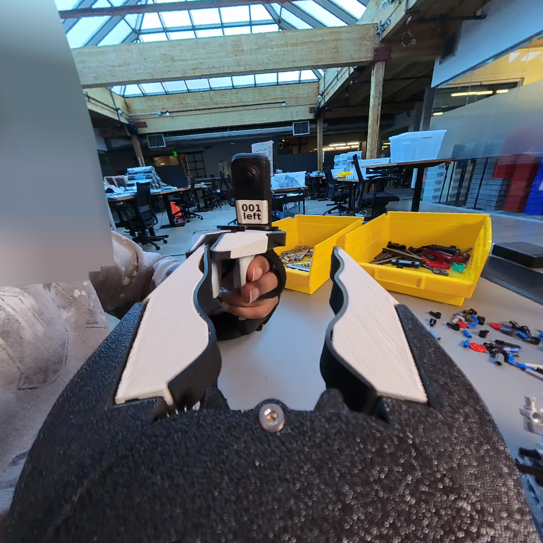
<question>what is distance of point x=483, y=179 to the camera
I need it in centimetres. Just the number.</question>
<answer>435.3</answer>
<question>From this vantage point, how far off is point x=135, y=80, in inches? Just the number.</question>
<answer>165.9</answer>
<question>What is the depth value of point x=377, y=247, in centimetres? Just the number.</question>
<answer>59.2</answer>
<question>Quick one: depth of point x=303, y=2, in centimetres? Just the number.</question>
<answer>481.0</answer>
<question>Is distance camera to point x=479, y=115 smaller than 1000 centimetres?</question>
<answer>yes</answer>
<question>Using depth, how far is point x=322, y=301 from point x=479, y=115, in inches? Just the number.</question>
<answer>232.2</answer>
